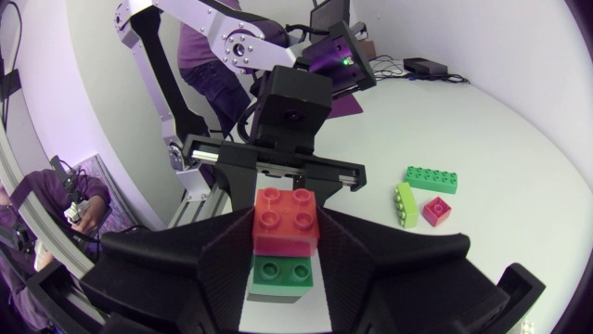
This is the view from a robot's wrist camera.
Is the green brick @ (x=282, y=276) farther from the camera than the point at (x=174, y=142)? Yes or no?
No
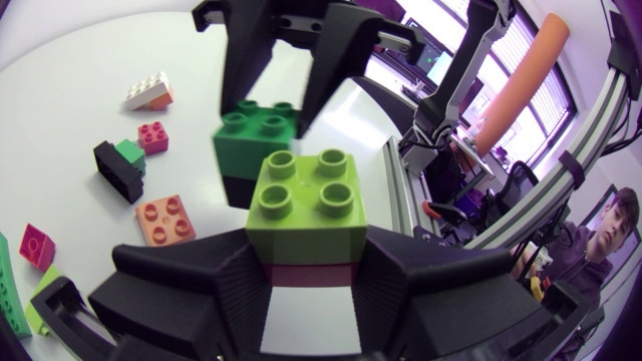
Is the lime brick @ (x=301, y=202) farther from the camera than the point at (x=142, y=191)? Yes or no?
No
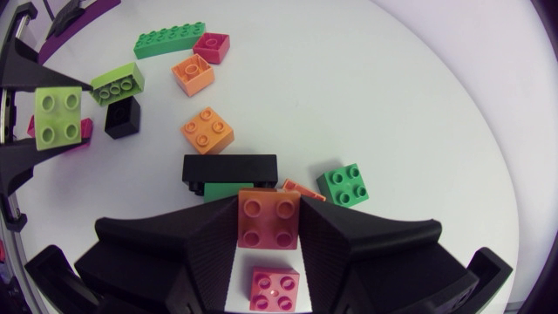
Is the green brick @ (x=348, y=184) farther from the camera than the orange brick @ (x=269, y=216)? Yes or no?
Yes
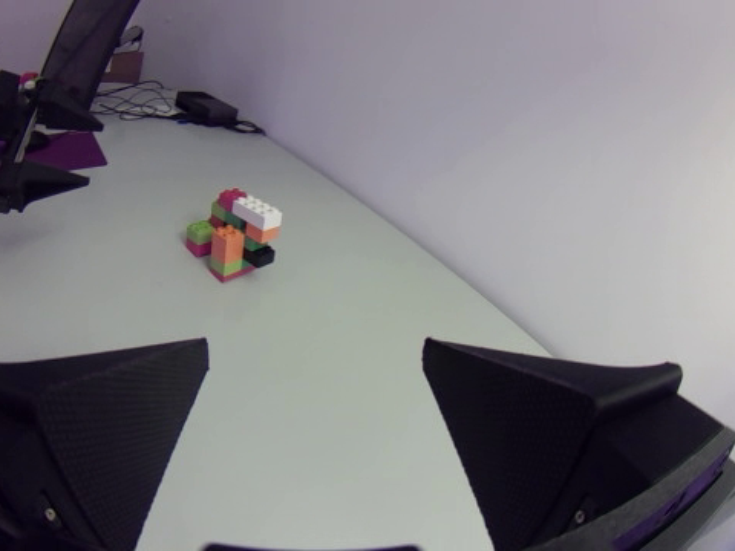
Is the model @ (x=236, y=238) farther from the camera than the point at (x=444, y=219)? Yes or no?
No
